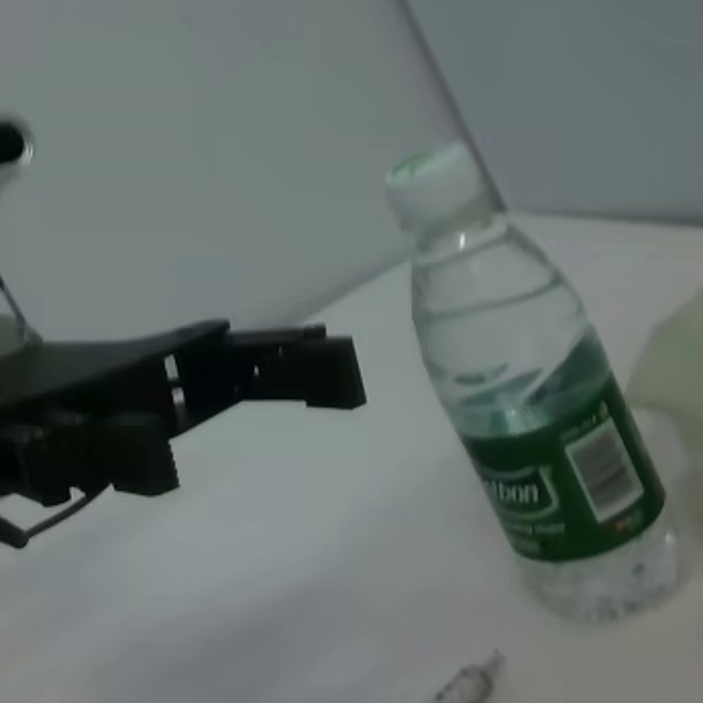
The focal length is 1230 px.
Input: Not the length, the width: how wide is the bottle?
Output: 5.7 cm.
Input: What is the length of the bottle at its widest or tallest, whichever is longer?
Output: 17.8 cm.
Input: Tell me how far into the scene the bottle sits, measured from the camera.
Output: 42.2 cm.
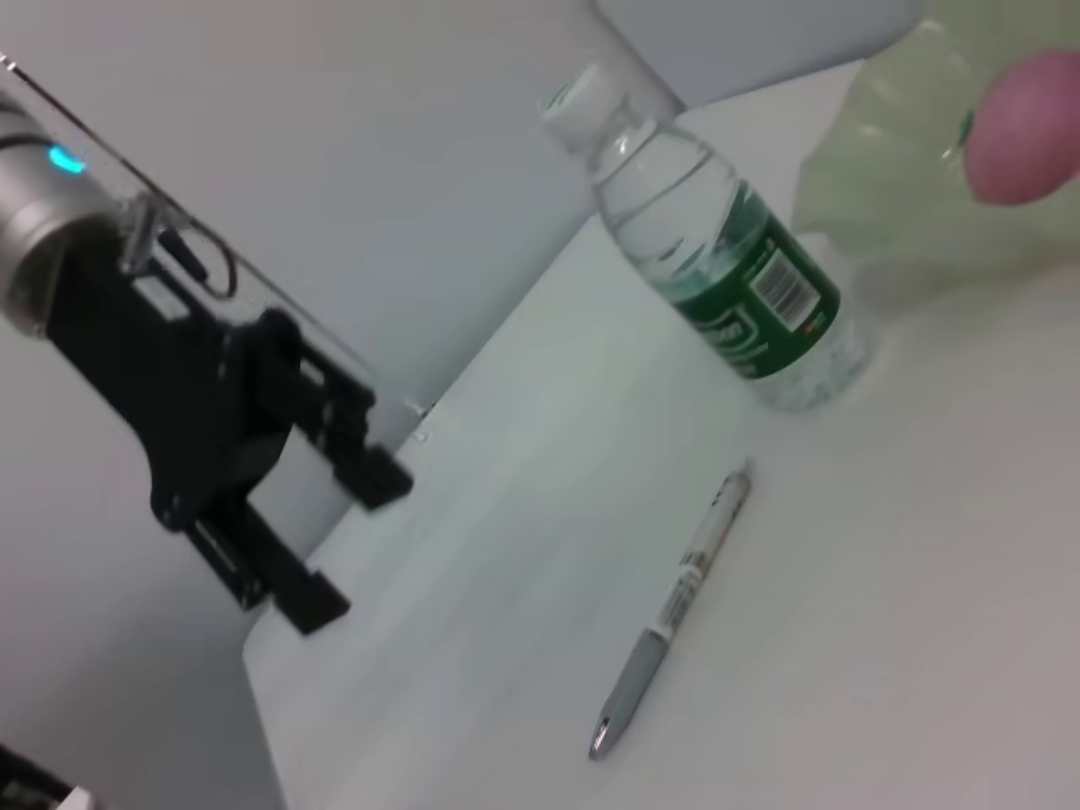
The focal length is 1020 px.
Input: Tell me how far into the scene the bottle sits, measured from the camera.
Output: 42.8 cm.
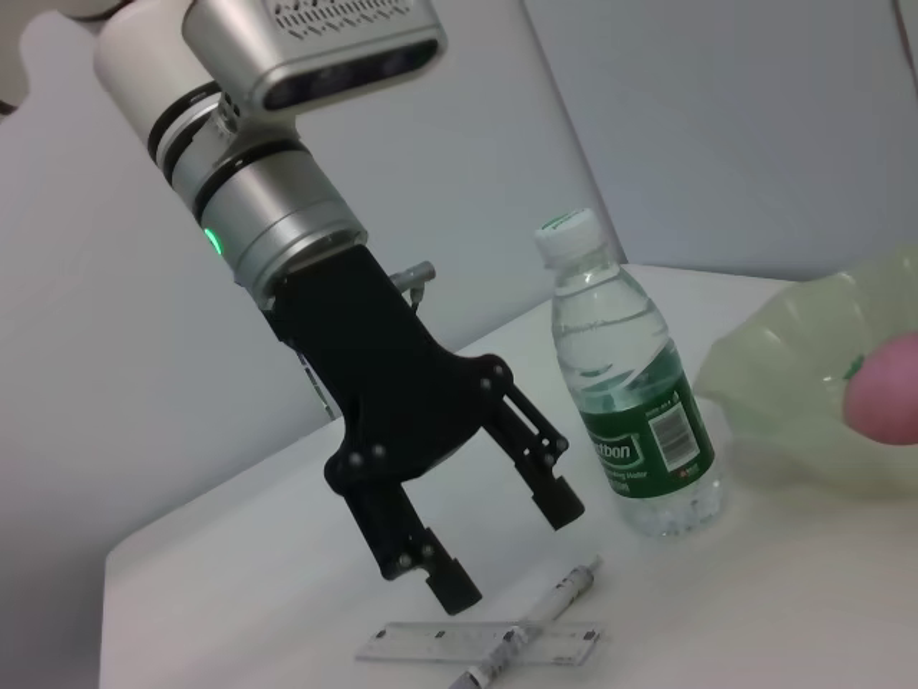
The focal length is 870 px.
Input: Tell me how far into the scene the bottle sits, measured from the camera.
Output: 43.7 cm.
